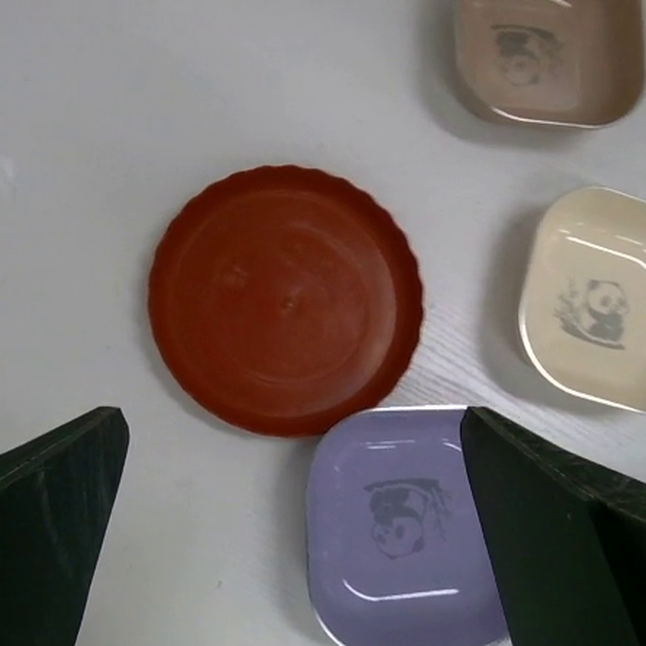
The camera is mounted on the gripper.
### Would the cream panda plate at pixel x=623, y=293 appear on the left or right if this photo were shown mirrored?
left

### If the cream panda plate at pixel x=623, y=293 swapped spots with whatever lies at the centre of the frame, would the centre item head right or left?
right

